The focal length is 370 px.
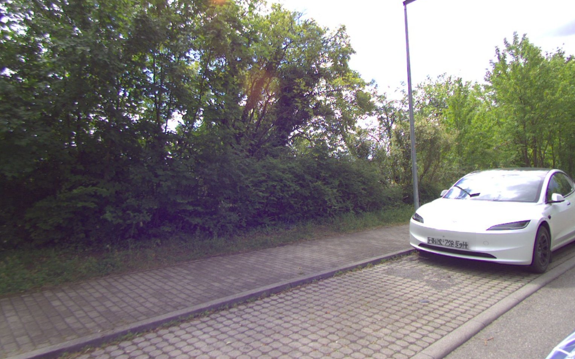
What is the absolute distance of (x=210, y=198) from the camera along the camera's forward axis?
23.9 feet

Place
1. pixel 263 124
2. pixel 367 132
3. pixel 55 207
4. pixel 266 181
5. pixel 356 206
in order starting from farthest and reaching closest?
pixel 367 132
pixel 263 124
pixel 356 206
pixel 266 181
pixel 55 207

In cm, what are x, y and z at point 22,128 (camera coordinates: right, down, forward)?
(-406, -75, 547)

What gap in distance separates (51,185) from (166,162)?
247 cm

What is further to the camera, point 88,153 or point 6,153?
point 88,153

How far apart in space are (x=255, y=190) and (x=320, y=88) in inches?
163

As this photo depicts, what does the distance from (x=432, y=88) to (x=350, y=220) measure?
4510cm

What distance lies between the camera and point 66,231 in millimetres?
6275

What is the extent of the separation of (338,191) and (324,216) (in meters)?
0.82

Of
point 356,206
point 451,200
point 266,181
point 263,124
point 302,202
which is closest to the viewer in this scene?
point 451,200

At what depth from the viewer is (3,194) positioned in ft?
20.4

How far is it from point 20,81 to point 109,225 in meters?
2.61

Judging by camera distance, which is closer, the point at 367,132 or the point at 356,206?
the point at 356,206

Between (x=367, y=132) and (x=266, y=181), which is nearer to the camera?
(x=266, y=181)

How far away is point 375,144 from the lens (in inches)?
483

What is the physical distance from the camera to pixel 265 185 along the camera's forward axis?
25.5 feet

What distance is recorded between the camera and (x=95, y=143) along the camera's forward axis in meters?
6.64

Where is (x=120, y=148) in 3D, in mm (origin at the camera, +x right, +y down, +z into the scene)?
(-3103, -553, 6760)

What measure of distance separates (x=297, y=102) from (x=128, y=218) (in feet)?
18.0

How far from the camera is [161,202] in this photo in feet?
21.7

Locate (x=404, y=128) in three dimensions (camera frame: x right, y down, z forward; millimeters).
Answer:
(3713, -1556, 12040)

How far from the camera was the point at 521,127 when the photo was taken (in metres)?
18.3

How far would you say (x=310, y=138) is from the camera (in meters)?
11.5
